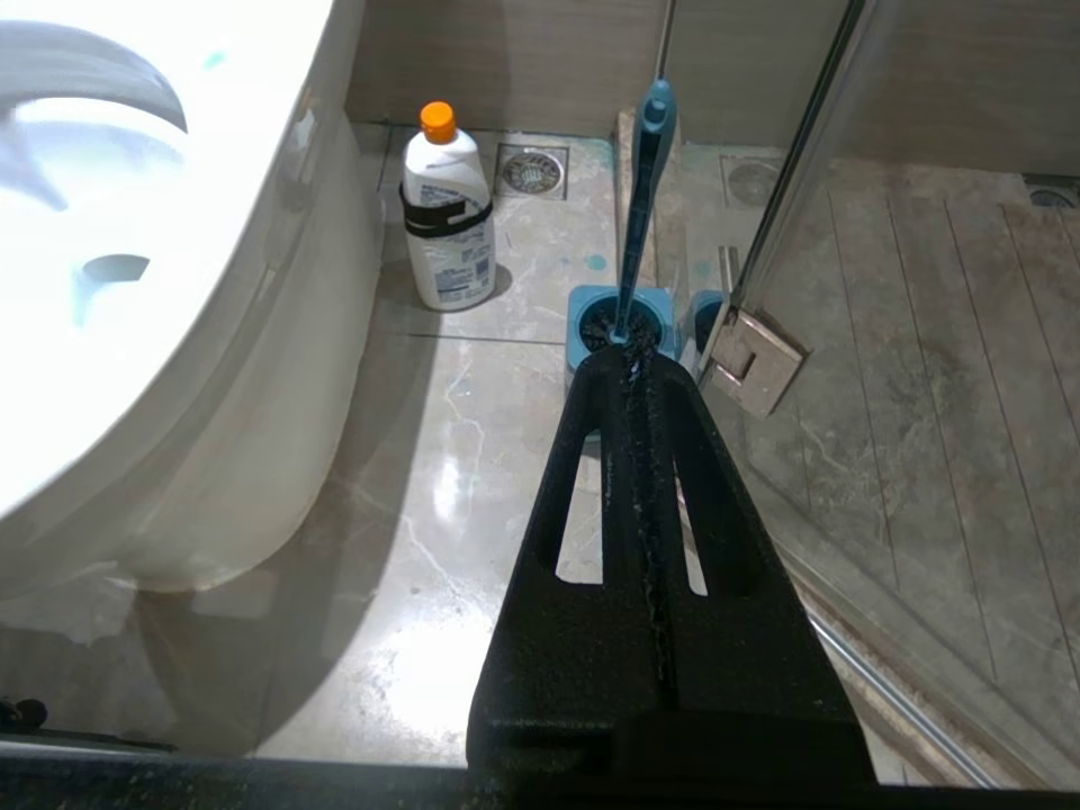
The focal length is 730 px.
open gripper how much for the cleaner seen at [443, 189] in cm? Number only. 8.9
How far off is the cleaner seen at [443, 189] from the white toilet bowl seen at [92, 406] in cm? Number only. 40.8
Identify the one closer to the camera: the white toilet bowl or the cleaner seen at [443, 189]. white toilet bowl
